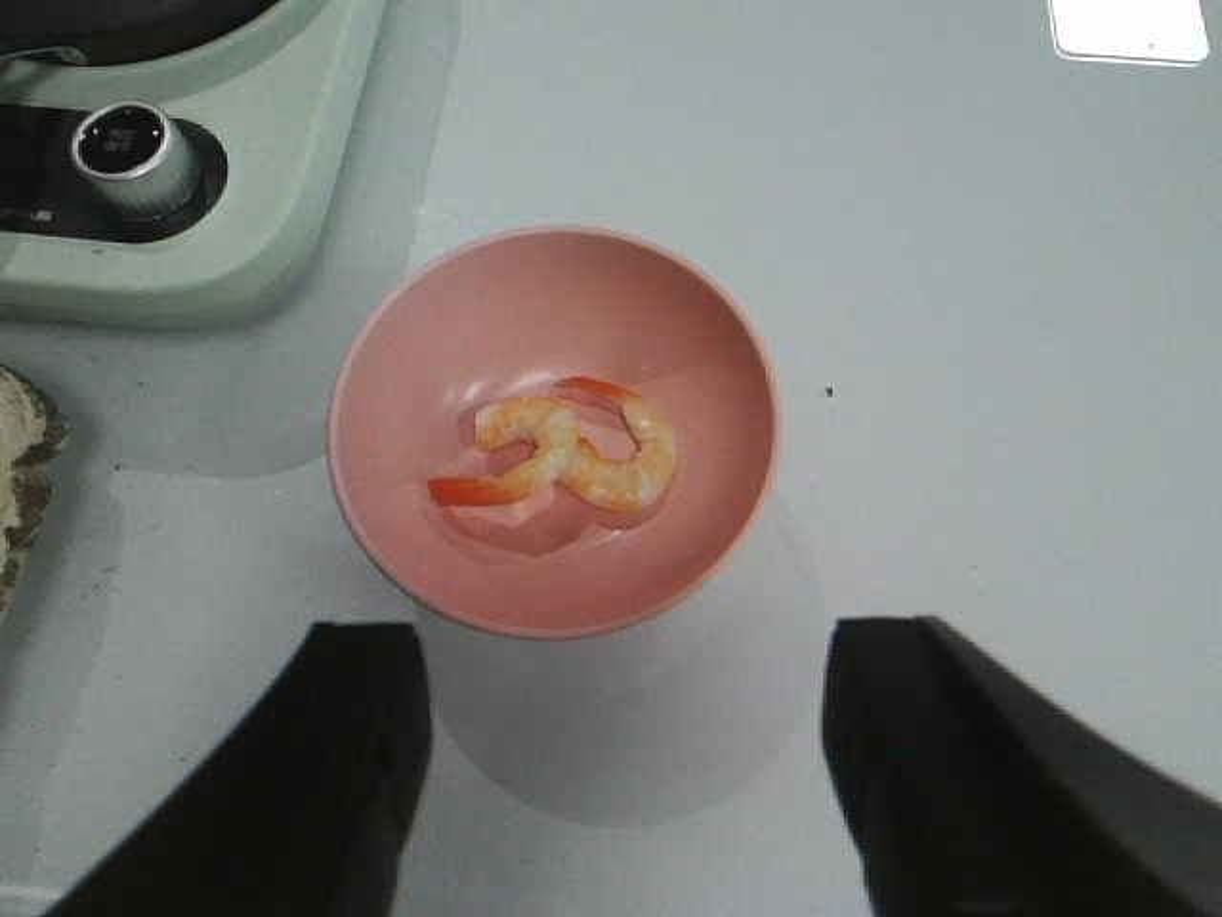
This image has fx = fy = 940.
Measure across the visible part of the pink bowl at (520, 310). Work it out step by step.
Actual size ~ 13.2 cm
Edge pixels: (331, 432), (776, 432)
Apparent size = 776 - 331 = 445 px
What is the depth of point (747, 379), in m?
0.295
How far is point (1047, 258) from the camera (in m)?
0.374
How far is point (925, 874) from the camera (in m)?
0.082
